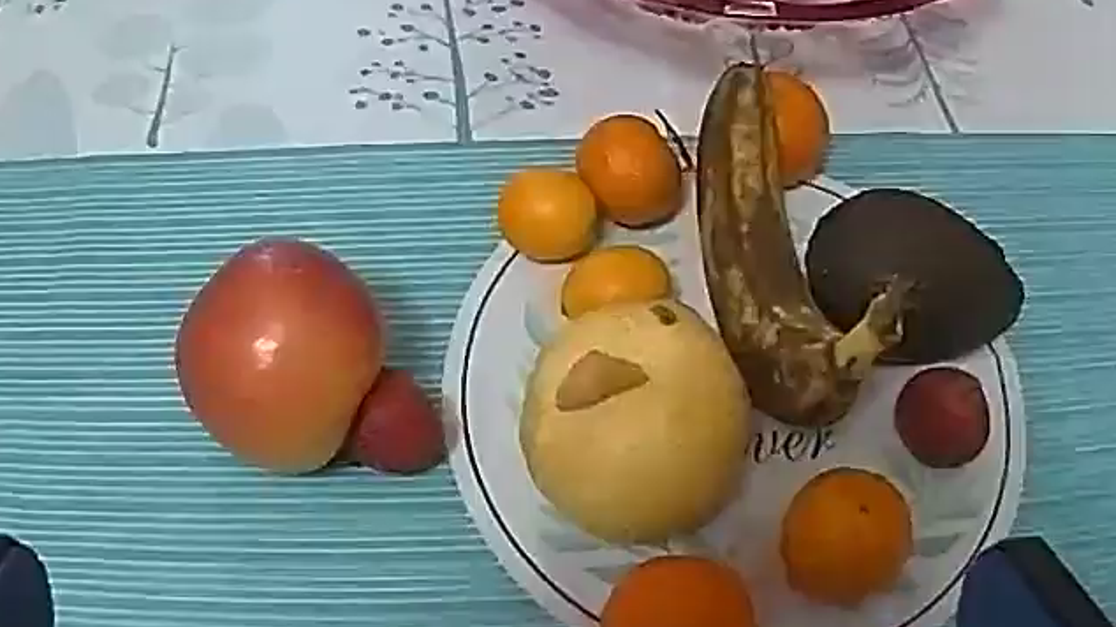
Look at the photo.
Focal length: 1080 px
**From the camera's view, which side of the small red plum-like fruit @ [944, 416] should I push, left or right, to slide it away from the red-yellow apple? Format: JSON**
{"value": "left"}

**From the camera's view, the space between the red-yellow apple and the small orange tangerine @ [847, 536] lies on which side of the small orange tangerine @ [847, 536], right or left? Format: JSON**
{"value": "left"}

